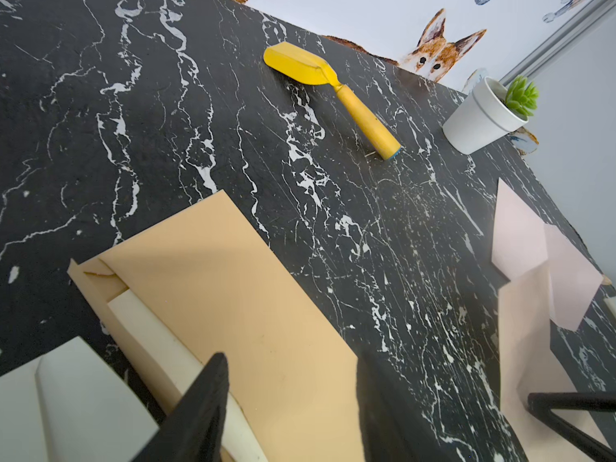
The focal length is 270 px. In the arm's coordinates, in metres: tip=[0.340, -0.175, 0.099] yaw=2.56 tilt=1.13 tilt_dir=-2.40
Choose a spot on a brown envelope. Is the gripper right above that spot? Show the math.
Brown envelope: pixel (250, 277)
Spot straight below the gripper: (226, 384)
Offset right in the picture ≈ 0.008 m
Offset up in the picture ≈ 0.062 m
Picture right, in the arm's axes = (cos(yaw), sin(yaw)) = (cos(2.56), sin(2.56)) = (-0.836, 0.549)
Picture up, in the arm's axes = (-sin(yaw), cos(yaw)) = (-0.549, -0.836)
Move = offset right × picture right + offset up × picture up = 0.008 × (-0.836, 0.549) + 0.062 × (-0.549, -0.836) = (-0.041, -0.047) m
New position = tip + move = (0.340, -0.175) + (-0.041, -0.047) = (0.299, -0.222) m
Length of the move = √((-0.041)² + (-0.047)²) = 0.062 m
Lined up (within 0.02 m)? 0.062 ≥ 0.02, so no
